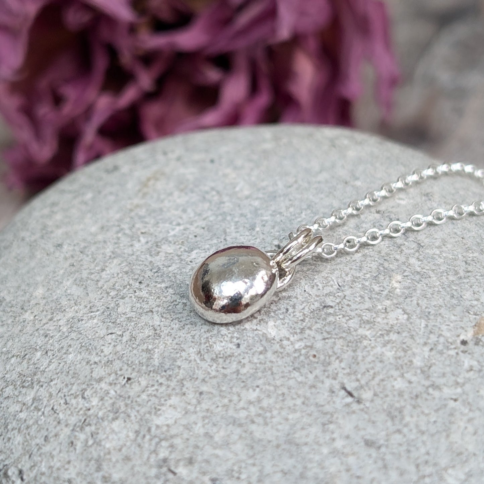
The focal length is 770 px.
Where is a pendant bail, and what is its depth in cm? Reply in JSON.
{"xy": [294, 254], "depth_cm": 6.7}
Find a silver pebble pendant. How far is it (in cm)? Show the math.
Pixel: (245, 278)
Edge pixels: (193, 304), (322, 239)
Apparent size = √((322 − 193)² + (304 − 239)²) = 144 px
True size ≈ 1.2 cm
Depth = focal length × true size / apparent size = 770 × 1.2 / 144 = 6.4 cm
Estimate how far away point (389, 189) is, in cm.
7.4
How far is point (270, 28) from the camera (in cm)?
8.5
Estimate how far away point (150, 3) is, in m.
0.085
